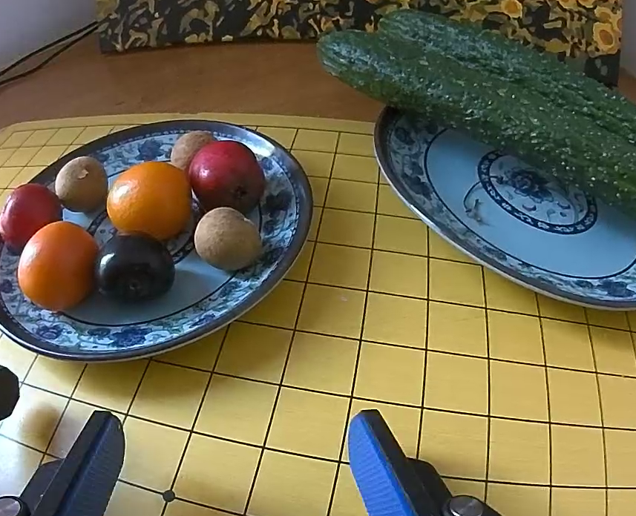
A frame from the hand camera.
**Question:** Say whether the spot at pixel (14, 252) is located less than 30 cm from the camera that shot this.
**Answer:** yes

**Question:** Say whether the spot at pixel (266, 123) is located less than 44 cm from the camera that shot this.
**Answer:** yes

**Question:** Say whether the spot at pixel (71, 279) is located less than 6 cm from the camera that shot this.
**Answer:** no

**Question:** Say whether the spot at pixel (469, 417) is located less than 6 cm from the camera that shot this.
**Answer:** no

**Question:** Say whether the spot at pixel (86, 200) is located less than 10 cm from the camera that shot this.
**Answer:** no

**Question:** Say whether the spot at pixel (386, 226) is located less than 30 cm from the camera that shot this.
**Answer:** yes

